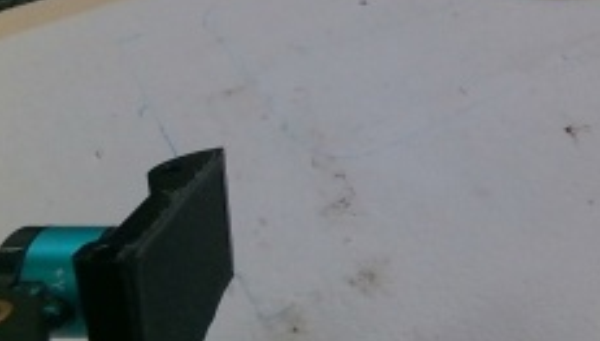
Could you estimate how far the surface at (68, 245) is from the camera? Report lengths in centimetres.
8.4 cm.
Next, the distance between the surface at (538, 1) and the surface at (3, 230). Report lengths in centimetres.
31.8 cm.
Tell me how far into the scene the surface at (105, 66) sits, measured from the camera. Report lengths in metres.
0.343 m.
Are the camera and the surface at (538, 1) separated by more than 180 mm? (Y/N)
Y.
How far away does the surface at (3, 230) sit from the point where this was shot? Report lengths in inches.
10.6 in.
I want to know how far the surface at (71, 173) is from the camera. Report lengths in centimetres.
28.8 cm.
